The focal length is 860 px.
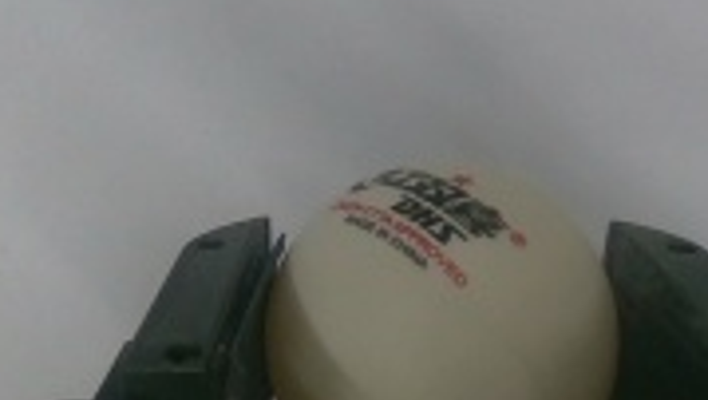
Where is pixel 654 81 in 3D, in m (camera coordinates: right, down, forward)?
(0.061, -0.024, 0.177)

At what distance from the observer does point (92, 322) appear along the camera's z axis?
15.5cm

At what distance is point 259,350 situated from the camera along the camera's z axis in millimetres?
88

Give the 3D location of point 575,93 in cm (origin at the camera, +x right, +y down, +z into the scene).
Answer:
(4.4, -2.1, 17.5)

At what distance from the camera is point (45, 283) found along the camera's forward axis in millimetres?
156

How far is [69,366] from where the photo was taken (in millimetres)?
153

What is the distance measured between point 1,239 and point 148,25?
4.9 cm

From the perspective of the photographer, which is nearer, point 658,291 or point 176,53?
point 658,291

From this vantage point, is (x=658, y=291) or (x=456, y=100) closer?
(x=658, y=291)

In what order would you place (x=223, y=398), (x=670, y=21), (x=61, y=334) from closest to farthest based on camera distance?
(x=223, y=398) → (x=61, y=334) → (x=670, y=21)

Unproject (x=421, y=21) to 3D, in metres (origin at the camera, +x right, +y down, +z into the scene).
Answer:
(0.013, -0.035, 0.174)

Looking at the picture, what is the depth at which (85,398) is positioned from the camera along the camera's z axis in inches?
5.98

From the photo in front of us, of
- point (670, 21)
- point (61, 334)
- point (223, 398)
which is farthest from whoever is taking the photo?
point (670, 21)

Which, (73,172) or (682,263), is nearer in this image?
(682,263)

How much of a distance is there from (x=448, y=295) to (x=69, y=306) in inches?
4.04

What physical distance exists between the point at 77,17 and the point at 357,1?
55 mm

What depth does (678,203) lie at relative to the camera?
0.17 meters

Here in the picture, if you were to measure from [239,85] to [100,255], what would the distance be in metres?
0.04

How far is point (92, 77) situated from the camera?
165 millimetres

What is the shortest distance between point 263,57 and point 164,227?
38 millimetres

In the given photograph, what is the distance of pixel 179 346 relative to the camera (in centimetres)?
7.6

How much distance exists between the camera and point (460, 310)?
0.07 m

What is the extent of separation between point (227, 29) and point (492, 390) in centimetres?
11.3
